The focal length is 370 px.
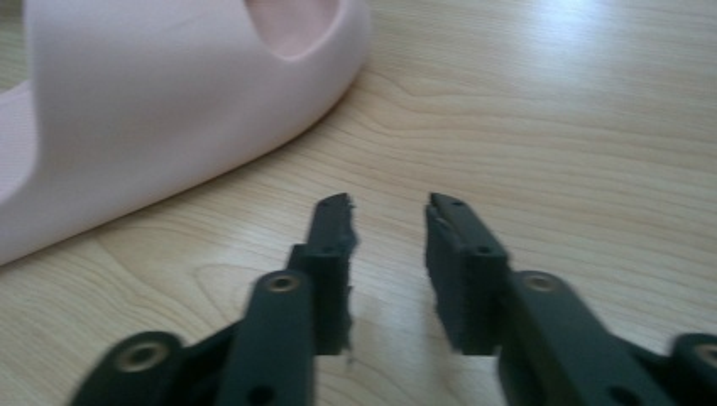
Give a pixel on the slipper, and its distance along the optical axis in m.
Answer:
[169, 109], 0.139 m

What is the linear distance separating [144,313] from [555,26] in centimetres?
24.3

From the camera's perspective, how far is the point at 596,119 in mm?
161

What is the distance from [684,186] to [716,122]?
0.131 feet

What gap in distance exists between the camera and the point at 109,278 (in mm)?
147

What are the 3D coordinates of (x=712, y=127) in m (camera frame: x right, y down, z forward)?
(0.147, -0.032, 0.151)

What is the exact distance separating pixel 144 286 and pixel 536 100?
0.189 m

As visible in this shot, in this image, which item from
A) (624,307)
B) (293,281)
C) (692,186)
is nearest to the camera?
(293,281)

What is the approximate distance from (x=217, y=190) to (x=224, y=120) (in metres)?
0.033

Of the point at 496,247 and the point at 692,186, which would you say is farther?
the point at 692,186

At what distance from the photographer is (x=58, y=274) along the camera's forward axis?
15.1cm

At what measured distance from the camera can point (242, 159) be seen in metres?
0.165

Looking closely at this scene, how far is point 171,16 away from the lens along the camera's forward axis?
0.131 m

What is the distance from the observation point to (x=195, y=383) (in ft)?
0.201

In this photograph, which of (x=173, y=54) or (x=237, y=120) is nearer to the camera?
(x=173, y=54)

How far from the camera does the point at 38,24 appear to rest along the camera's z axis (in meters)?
0.119

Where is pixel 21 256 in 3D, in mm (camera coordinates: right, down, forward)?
(-143, 22, 155)

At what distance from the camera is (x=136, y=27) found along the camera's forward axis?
0.128 m
